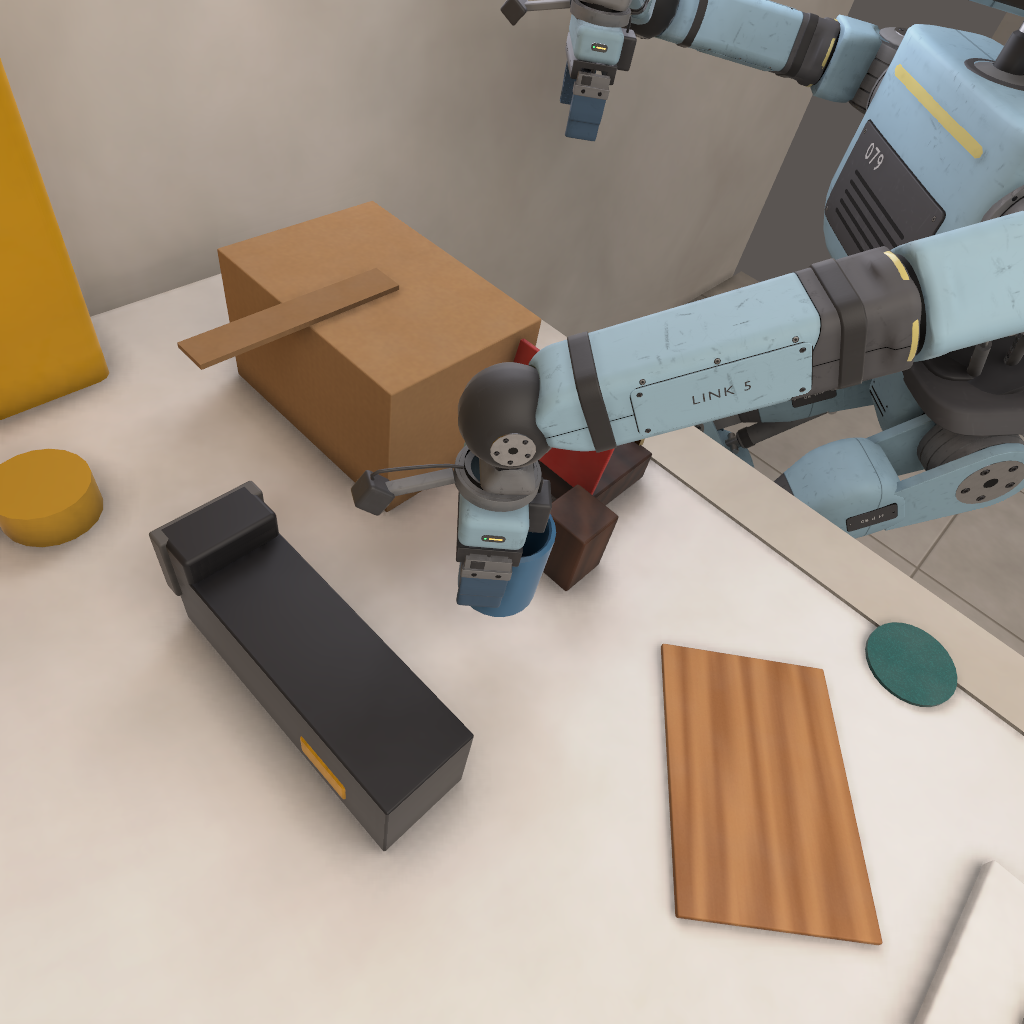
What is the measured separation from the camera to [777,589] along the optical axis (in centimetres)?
84.4

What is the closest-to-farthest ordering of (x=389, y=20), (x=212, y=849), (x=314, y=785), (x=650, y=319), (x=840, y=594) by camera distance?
(x=650, y=319), (x=212, y=849), (x=314, y=785), (x=840, y=594), (x=389, y=20)

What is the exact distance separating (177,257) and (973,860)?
1236mm

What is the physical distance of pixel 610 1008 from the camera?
55.1 cm

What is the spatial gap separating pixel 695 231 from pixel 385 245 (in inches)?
69.59

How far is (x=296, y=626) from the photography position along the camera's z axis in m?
0.60

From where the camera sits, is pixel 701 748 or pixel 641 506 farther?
pixel 641 506

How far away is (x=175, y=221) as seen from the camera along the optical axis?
3.379 feet

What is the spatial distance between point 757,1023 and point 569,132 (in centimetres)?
93.0

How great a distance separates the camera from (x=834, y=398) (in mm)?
1426

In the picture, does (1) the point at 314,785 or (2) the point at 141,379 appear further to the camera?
(2) the point at 141,379

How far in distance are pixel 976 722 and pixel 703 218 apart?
1952mm

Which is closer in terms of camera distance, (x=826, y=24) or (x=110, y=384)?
(x=110, y=384)

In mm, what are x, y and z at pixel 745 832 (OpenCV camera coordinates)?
(211, 290, 647)

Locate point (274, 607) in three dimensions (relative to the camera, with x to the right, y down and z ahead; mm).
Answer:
(-204, 82, 613)

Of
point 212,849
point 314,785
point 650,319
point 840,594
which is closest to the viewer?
point 650,319

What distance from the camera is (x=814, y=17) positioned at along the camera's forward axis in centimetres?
109.8

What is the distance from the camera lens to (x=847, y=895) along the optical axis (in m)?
0.62

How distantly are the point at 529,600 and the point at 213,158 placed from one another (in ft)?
2.65

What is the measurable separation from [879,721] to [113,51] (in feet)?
3.78

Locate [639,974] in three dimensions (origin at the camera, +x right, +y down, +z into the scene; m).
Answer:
(0.102, 0.368, 0.569)

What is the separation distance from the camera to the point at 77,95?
84.6cm

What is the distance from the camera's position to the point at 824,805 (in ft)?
2.21
